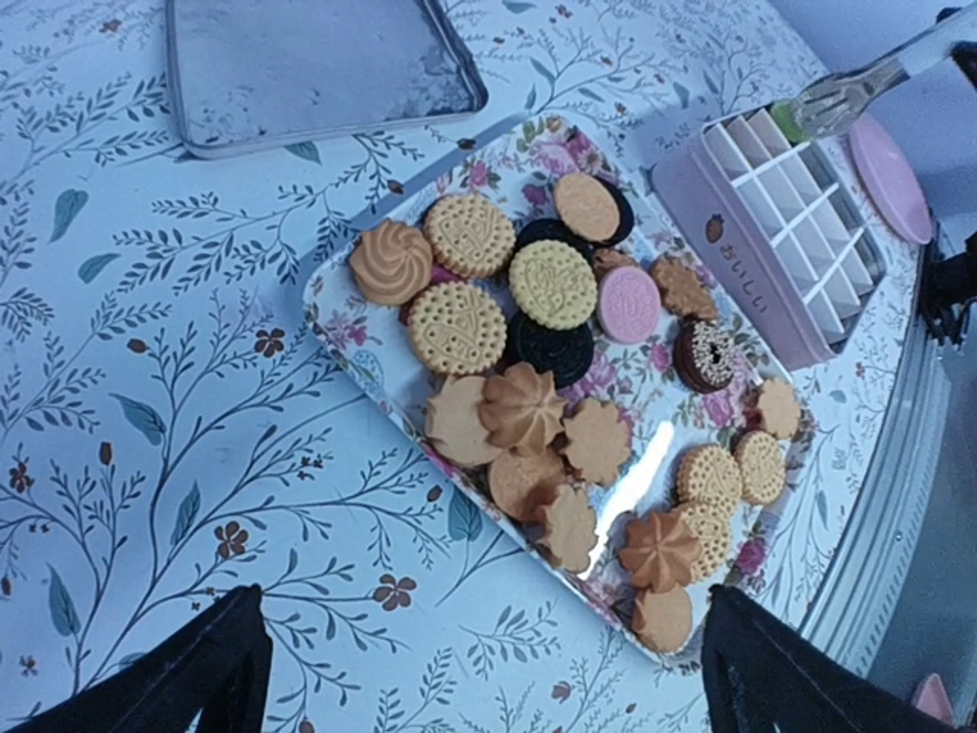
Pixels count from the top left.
Find the true width of the flower-shaped cookie at pixel 521,411.
1.5 inches

Which is further into the scene, the flower-shaped cookie at pixel 521,411 or the floral tray at pixel 669,419?
the floral tray

Camera distance of the golden cookie at pixel 455,324?
9.5 inches

